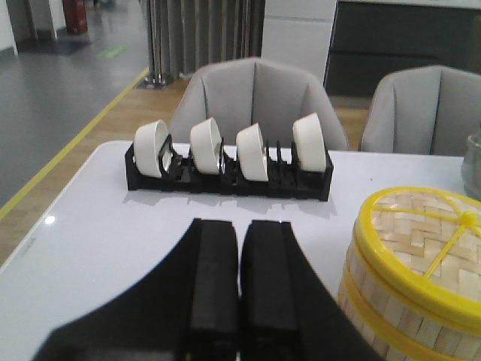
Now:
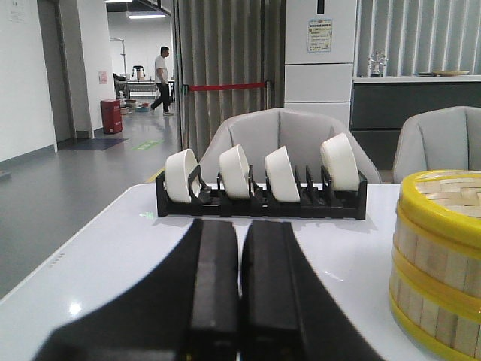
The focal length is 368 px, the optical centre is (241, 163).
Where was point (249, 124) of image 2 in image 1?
[223, 77]
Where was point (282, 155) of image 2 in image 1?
[253, 135]
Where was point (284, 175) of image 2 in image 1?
[254, 156]
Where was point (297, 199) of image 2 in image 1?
[266, 180]
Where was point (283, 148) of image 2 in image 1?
[256, 126]
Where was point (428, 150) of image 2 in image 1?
[398, 112]
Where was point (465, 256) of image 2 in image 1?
[403, 305]
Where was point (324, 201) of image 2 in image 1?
[291, 179]
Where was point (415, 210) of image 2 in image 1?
[368, 250]
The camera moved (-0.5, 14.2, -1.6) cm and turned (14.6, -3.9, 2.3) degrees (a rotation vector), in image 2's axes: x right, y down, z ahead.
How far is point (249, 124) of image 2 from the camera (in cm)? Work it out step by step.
In image 1: (223, 77)
Lens distortion: small
Without the rotation = (223, 77) rotated by (-14.6, 3.9, -2.3) degrees = (247, 173)
Parallax in y = 173 - 124 = 49 px
Pixels from centre = 173 - 163 = 10 px
Depth = (focal length × move down - pixels from centre × move ahead) / parallax = (368 × 14.2 - 10 × (-1.6)) / 49 = (5225.6 - (-16)) / 49 = 5241.6 / 49 = 107.0 cm
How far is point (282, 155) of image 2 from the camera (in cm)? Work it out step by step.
In image 1: (253, 135)
Lens distortion: small
Without the rotation = (253, 135) rotated by (-14.6, 3.9, -2.3) degrees = (279, 229)
Parallax in y = 229 - 155 = 74 px
Pixels from centre = 229 - 163 = 66 px
Depth = (focal length × move down - pixels from centre × move ahead) / parallax = (368 × 14.2 - 66 × (-1.6)) / 74 = (5225.6 - (-105.6)) / 74 = 5331.2 / 74 = 72.0 cm
